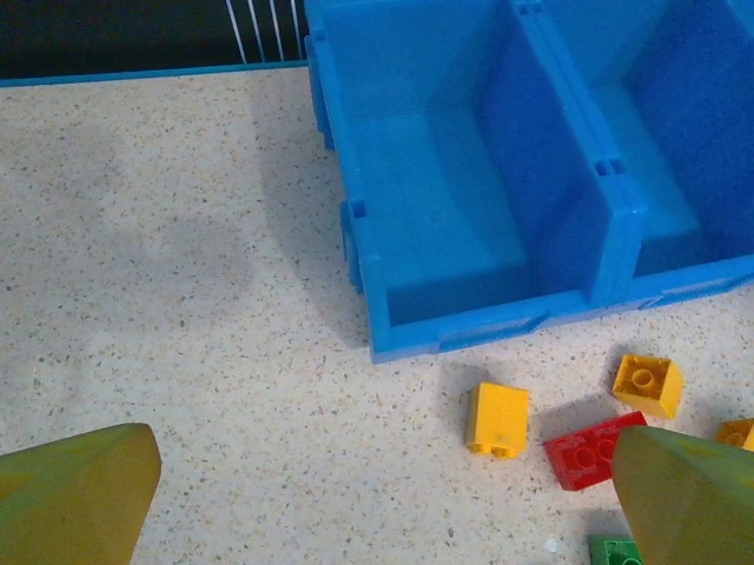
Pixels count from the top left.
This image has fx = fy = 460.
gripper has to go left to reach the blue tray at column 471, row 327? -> No
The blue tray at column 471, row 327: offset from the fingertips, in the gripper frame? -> Right by 5.4 cm, down by 8.0 cm and forward by 17.1 cm
